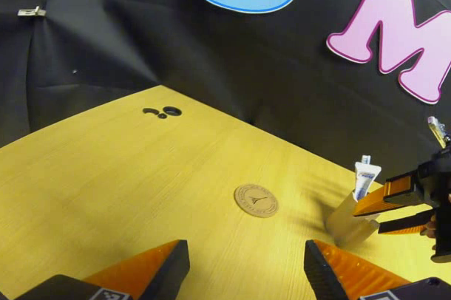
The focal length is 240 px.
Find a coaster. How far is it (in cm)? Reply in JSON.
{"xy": [256, 199], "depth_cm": 43.8}
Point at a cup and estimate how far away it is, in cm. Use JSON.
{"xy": [347, 227], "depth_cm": 39.4}
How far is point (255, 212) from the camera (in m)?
0.406
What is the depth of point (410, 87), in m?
0.517
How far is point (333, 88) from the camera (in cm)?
58.9
